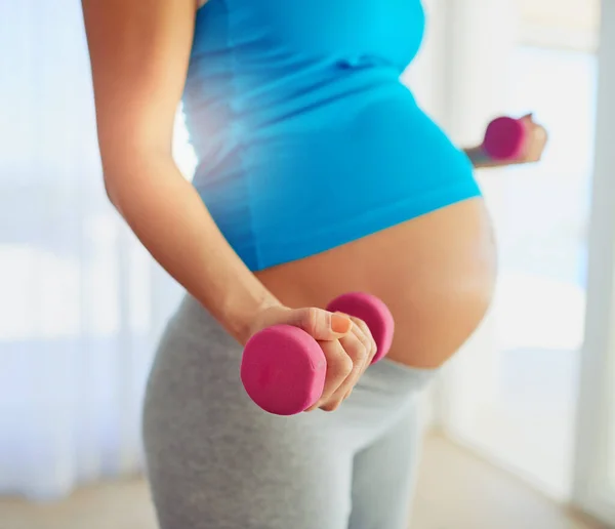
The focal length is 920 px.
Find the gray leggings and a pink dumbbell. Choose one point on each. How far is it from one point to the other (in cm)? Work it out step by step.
Gray leggings: at (273, 450), depth ≈ 101.1 cm
Pink dumbbell: at (302, 358), depth ≈ 74.2 cm
Gap across the image ≈ 13.3 cm
Depth gap = 101.1 − 74.2 = 26.9 cm
Total distance = √(gap across the image² + depth gap²) = √(13.3² + 26.9²) = 30.0 cm
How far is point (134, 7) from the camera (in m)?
0.905
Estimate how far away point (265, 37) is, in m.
1.000
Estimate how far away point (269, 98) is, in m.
1.024
